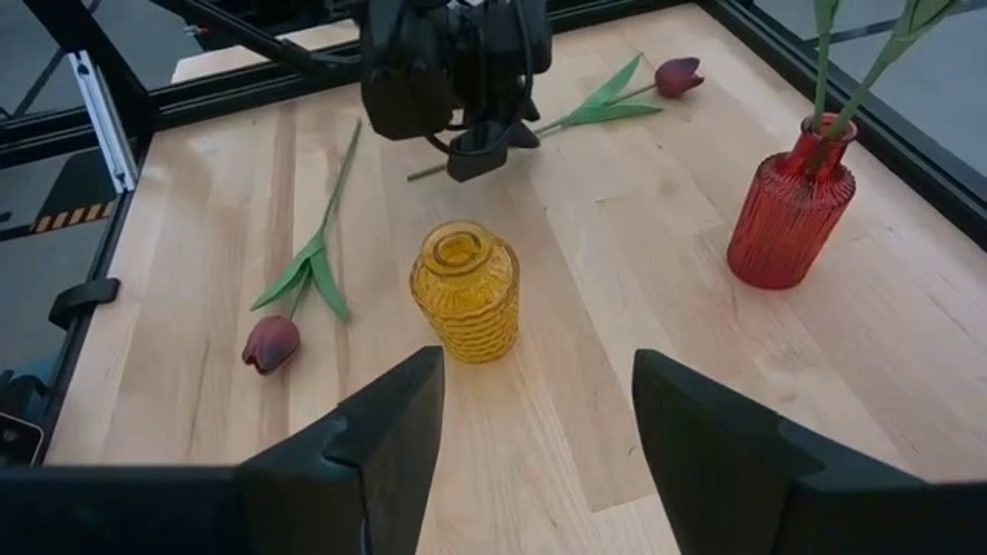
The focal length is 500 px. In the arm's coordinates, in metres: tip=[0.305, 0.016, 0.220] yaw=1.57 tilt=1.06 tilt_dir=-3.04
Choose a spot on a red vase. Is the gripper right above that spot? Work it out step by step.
Red vase: pixel (790, 218)
Going straight down, the gripper lands: below the picture
Gap right in the picture ≈ 0.154 m
Gap up in the picture ≈ 0.181 m
Picture right, in the arm's axes = (cos(yaw), sin(yaw)) = (cos(1.57), sin(1.57)) = (0.001, 1.000)
Picture up, in the arm's axes = (-sin(yaw), cos(yaw)) = (-1.000, 0.001)
Move = gap right × picture right + gap up × picture up = 0.154 × (0.001, 1.000) + 0.181 × (-1.000, 0.001) = (-0.181, 0.154) m
Goal = tip + move = (0.305, 0.016) + (-0.181, 0.154) = (0.124, 0.170) m
Distance to move = √((-0.181)² + 0.154²) = 0.238 m
Lined up (within 0.02 m)? 0.238 ≥ 0.02, so no
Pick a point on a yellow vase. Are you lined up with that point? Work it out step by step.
Yellow vase: pixel (464, 290)
Going straight down, the gripper lands: below the picture
Gap right in the picture ≈ -0.055 m
Gap up in the picture ≈ 0.133 m
Picture right, in the arm's axes = (cos(yaw), sin(yaw)) = (cos(1.57), sin(1.57)) = (0.001, 1.000)
Picture up, in the arm's axes = (-sin(yaw), cos(yaw)) = (-1.000, 0.001)
Move = gap right × picture right + gap up × picture up = -0.055 × (0.001, 1.000) + 0.133 × (-1.000, 0.001) = (-0.133, -0.055) m
Goal = tip + move = (0.305, 0.016) + (-0.133, -0.055) = (0.172, -0.039) m
Distance to move = √((-0.133)² + (-0.055)²) = 0.144 m
Lined up (within 0.02 m)? 0.144 ≥ 0.02, so no
